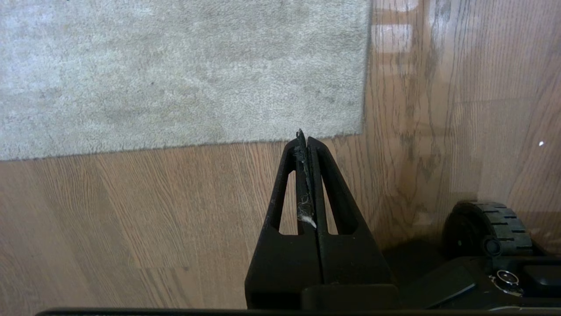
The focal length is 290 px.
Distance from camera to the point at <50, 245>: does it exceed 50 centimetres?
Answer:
yes
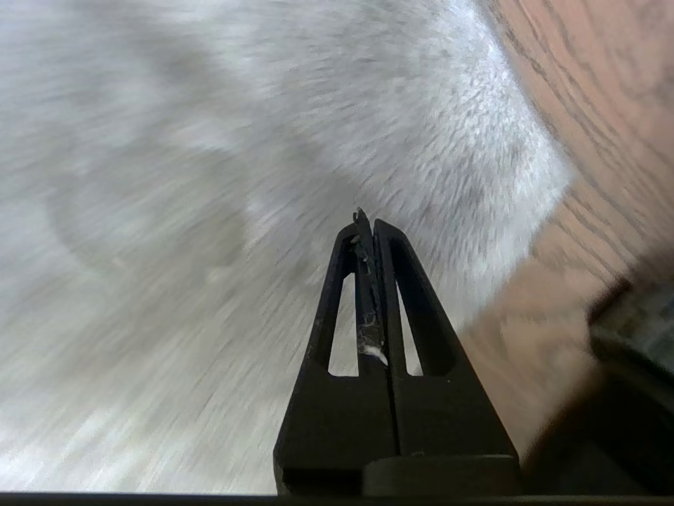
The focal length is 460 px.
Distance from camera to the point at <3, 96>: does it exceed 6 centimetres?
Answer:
yes
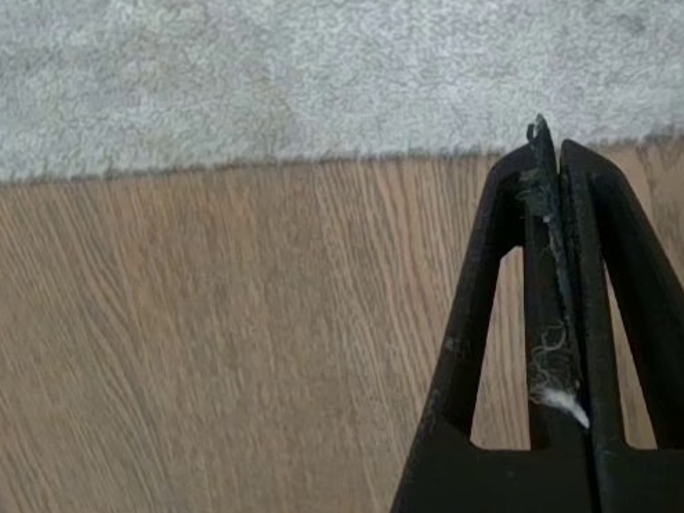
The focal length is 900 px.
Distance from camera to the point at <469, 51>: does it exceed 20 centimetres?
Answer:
yes
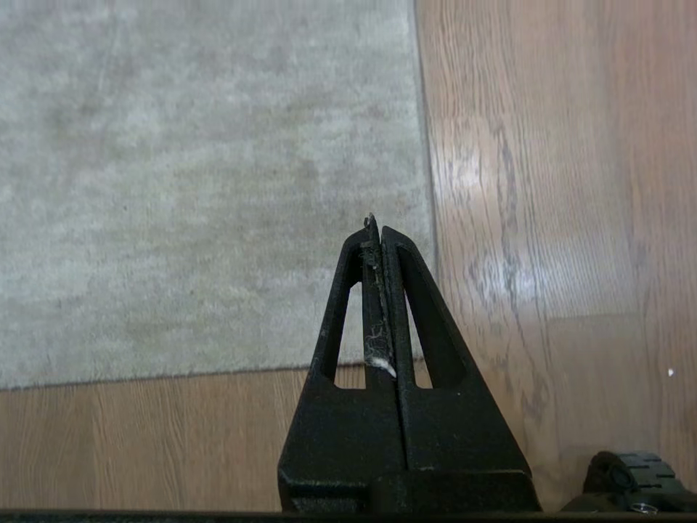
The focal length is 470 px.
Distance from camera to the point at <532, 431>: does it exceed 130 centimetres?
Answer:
no
